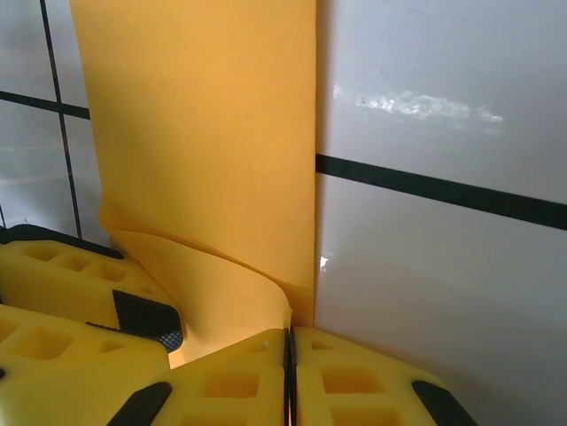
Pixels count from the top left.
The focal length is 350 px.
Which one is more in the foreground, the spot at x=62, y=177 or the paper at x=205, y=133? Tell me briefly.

It's the paper at x=205, y=133.

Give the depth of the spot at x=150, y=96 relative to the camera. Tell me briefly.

Estimated at 10 centimetres.

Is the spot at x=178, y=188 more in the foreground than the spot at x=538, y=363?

No

